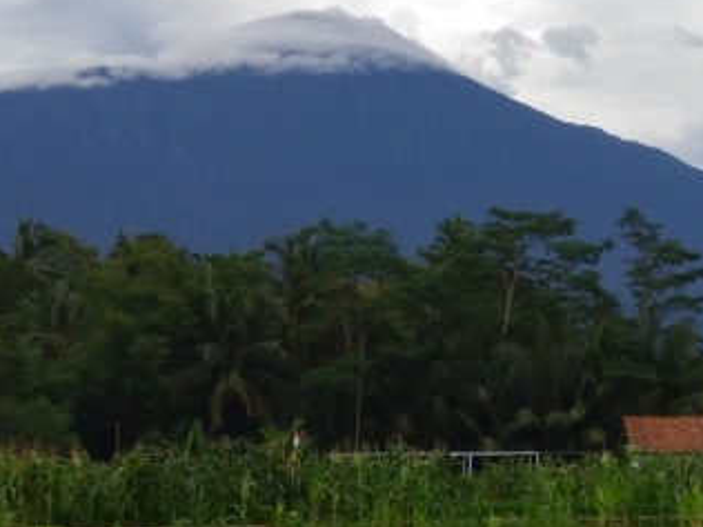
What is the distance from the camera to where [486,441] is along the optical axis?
44.0 metres

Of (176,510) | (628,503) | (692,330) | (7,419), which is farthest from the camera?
(692,330)

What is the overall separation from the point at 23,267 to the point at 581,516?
139ft

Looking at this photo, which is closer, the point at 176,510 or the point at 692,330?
the point at 176,510

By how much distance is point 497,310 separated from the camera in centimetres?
4896

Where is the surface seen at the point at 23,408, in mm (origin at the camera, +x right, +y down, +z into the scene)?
(-8046, 3564, 41936)

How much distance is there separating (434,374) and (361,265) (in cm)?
685

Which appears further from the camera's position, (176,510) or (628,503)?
(176,510)

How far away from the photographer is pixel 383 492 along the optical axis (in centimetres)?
1717

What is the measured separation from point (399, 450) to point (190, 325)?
2831 centimetres

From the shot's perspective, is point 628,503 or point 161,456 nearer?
point 628,503

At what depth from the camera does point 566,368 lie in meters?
46.3

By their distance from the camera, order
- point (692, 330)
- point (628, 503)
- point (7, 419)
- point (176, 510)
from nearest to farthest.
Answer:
point (628, 503), point (176, 510), point (7, 419), point (692, 330)

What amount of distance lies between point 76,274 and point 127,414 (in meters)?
15.0

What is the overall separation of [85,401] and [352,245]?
1076cm

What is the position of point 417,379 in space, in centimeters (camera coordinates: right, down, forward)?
(188, 331, 4744)

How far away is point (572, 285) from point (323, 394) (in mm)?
10326

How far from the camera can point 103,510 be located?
792 inches

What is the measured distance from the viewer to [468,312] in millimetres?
47303

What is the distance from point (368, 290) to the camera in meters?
50.5

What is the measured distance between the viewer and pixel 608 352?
47.4 m

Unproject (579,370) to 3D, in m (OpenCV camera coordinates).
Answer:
(6.38, 3.00, 46.14)

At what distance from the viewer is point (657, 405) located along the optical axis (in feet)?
153
